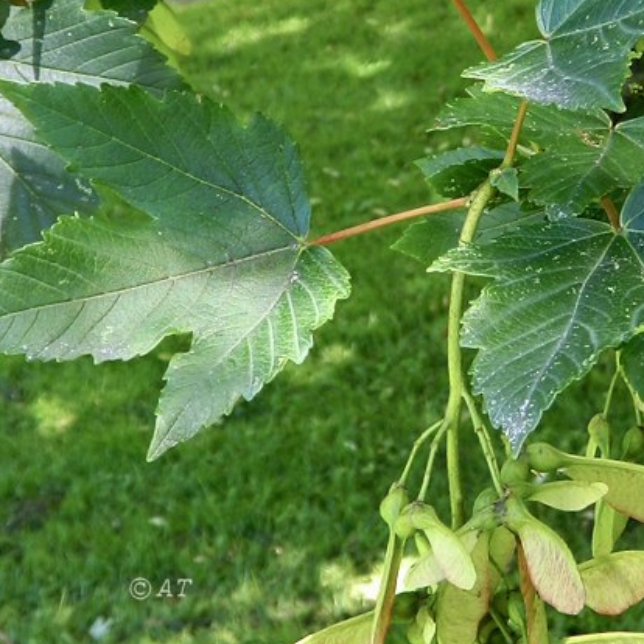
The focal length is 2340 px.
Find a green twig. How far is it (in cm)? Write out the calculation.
Position in the image: (456, 357)
Endpoints: (453, 528), (484, 182)
Size in pixels = √((484 − 453)² + (528 − 182)²) = 347 px
Real size ≈ 8.1 cm
Distance = focal length × real size ÷ size in pixels = 2340 × 8.1 ÷ 347 = 54.6 cm
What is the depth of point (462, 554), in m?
0.524
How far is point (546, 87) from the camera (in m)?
0.528
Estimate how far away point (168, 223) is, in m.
0.561
